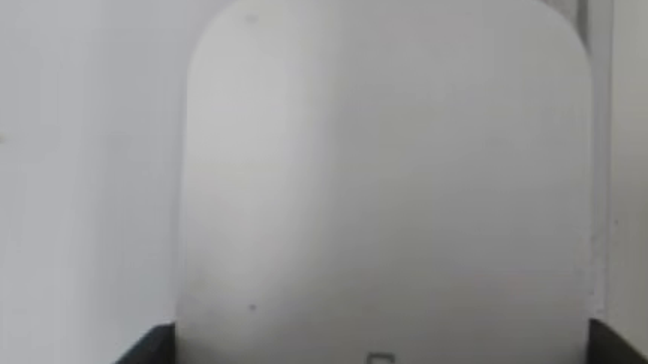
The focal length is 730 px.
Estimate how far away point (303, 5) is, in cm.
10.8
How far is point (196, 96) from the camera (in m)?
0.107
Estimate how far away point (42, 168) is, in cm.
16.7
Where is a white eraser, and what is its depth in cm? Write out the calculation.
Pixel: (382, 306)
Endpoints: (180, 292), (586, 302)
Size in the image = √((586 - 180)² + (302 - 292)²) = 406 px
Real size ≈ 5.8 cm
Distance = focal length · real size / size in the image = 730 · 5.8 / 406 = 10.4 cm
